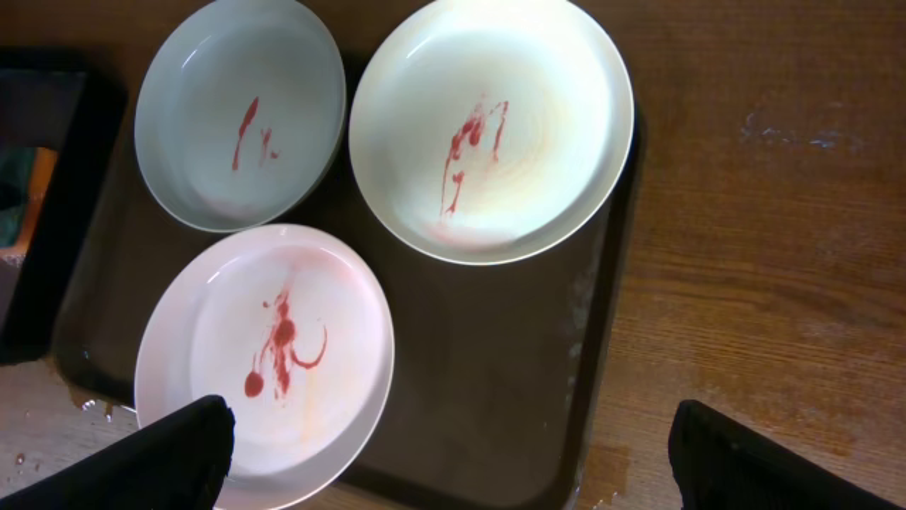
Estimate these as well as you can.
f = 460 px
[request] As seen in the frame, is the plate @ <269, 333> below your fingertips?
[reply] no
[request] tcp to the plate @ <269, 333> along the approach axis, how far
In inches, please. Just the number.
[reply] 7.8
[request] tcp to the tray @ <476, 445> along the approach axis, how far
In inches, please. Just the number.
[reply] 5.5
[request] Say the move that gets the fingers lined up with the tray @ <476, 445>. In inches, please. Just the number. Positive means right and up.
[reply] (0.6, -6.2)
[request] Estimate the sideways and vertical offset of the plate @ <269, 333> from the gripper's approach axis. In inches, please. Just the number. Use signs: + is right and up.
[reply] (-5.0, -4.5)
